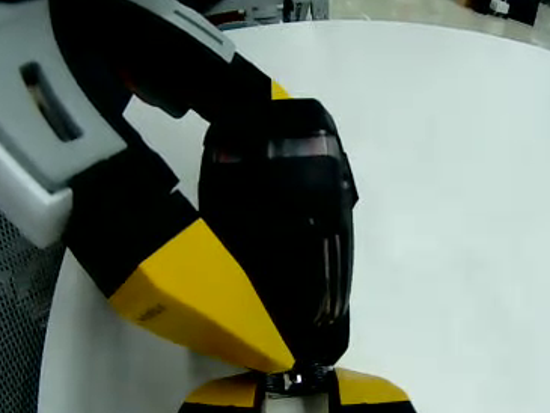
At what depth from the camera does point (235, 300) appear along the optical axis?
7.0 centimetres

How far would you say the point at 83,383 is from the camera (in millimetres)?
122

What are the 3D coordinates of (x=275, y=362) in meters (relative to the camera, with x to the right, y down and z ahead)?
(0.000, 0.040, 0.076)

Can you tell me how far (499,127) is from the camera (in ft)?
0.722

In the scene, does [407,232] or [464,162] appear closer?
[407,232]

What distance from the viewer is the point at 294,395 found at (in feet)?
0.369

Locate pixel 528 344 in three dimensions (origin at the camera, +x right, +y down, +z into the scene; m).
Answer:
(0.126, 0.068, 0.111)

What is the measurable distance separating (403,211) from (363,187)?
2.8 cm

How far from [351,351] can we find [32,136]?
136 millimetres

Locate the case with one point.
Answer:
(278, 226)

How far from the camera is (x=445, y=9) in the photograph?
2.738 m

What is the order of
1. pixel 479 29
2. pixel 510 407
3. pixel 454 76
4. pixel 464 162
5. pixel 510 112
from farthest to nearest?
pixel 479 29, pixel 454 76, pixel 510 112, pixel 464 162, pixel 510 407

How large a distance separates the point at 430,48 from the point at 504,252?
0.951ft

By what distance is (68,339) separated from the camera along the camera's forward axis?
0.451ft

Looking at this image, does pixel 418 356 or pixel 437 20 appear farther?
pixel 437 20

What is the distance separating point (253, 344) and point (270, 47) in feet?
1.122

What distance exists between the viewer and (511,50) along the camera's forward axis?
1.140ft

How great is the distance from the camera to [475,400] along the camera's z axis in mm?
101
